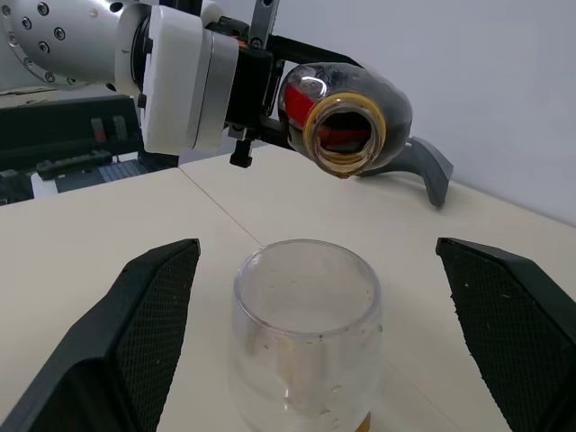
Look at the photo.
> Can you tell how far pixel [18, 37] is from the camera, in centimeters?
18.0cm, roughly.
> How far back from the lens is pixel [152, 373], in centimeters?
6.9cm, roughly.
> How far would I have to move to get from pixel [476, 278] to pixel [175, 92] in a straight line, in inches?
Around 4.2in, point to point.
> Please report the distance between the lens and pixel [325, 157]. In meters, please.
Pixel [325, 157] sits about 0.121m away.
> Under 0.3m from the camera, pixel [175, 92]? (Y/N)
Y
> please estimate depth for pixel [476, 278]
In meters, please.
Close to 0.083m.
